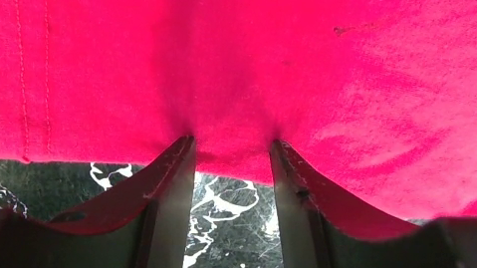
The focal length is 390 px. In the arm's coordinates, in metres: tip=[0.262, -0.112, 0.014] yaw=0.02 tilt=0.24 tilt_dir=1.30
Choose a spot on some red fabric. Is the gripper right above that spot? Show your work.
Red fabric: at (350, 6)
Going straight down, the gripper lands at: (232, 147)
Gap right in the picture: about 0.036 m
Gap up in the picture: about 0.057 m
Picture right, in the arm's axes = (cos(yaw), sin(yaw)) = (cos(0.02), sin(0.02)) = (1.000, 0.020)
Picture up, in the arm's axes = (-sin(yaw), cos(yaw)) = (-0.020, 1.000)
Move = gap right * picture right + gap up * picture up = 0.036 * (1.000, 0.020) + 0.057 * (-0.020, 1.000) = (0.035, 0.058) m
Target = tip + move = (0.262, -0.112) + (0.035, 0.058) = (0.297, -0.054) m
Length of the move = sqrt(0.035^2 + 0.058^2) = 0.068 m
Lined up (within 0.02 m)? 0.068 >= 0.02, so no
